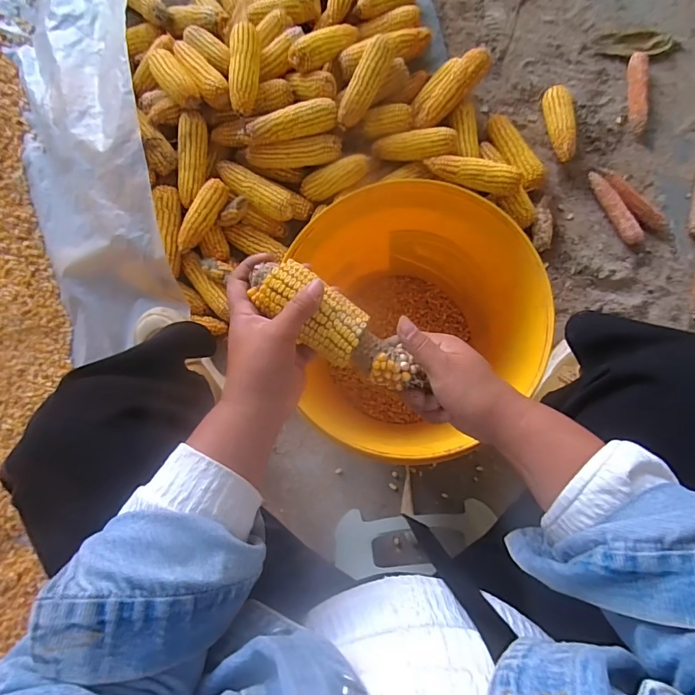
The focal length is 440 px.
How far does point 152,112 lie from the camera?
79.8cm

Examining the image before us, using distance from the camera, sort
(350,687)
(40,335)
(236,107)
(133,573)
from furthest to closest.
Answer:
1. (40,335)
2. (236,107)
3. (133,573)
4. (350,687)

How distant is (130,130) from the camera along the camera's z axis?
0.790m

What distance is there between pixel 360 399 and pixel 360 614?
0.444 metres

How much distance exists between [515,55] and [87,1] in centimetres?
89.3

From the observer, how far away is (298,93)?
31.64 inches

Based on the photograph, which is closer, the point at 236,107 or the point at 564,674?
the point at 564,674

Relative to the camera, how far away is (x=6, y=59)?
0.946 metres

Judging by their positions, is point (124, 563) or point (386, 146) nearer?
point (124, 563)

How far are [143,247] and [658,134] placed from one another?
38.10 inches

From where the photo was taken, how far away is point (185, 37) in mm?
822

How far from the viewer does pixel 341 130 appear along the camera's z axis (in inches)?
30.52

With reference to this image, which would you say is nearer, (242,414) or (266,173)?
(242,414)

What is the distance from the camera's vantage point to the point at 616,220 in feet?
2.585

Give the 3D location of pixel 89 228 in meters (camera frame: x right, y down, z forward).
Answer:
(-0.479, -0.222, 0.814)

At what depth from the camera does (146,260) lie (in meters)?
0.796

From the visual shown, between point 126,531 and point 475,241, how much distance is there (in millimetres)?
475

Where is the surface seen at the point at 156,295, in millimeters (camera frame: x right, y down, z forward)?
(-354, -96, 815)

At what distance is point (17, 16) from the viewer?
97.8cm

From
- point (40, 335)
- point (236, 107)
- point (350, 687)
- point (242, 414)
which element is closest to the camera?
point (350, 687)

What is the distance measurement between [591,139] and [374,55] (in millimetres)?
437

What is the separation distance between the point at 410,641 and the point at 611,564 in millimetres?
133

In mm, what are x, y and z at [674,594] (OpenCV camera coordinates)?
(187, 141, 252)
